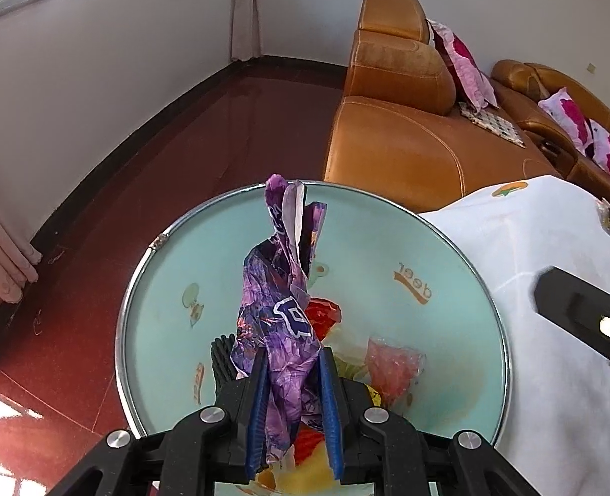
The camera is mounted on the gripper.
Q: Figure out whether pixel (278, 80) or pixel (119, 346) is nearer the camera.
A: pixel (119, 346)
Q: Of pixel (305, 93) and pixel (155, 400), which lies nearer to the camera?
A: pixel (155, 400)
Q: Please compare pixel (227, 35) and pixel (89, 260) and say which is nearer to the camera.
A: pixel (89, 260)
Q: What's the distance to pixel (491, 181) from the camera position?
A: 29.2 inches
